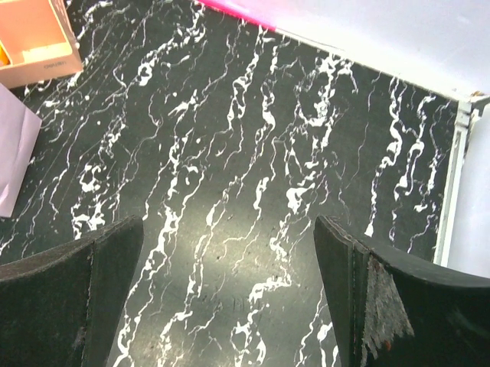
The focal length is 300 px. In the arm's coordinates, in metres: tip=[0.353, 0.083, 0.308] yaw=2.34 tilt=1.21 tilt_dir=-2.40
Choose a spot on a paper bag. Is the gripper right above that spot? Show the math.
Paper bag: pixel (19, 122)
Where the gripper would land: (218, 264)
Gap right in the picture ~ -0.269 m
Gap up in the picture ~ 0.174 m
Picture right, in the arm's axes = (cos(yaw), sin(yaw)) = (cos(2.34), sin(2.34)) = (-0.696, 0.718)
Picture up, in the arm's axes = (-sin(yaw), cos(yaw)) = (-0.718, -0.696)
Move = gap right * picture right + gap up * picture up = -0.269 * (-0.696, 0.718) + 0.174 * (-0.718, -0.696) = (0.062, -0.314) m
Target = tip + move = (0.353, 0.083) + (0.062, -0.314) = (0.415, -0.231) m
Length of the move = sqrt(0.062**2 + (-0.314)**2) = 0.320 m
Lined up (within 0.02 m)? 0.320 >= 0.02, so no
